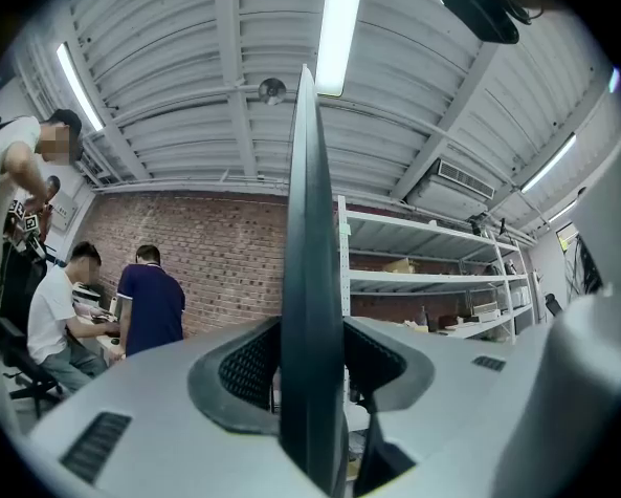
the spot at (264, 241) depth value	5.3 ft
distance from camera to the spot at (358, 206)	6.4 ft
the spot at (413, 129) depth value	4.1 ft
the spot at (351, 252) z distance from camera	5.3 ft
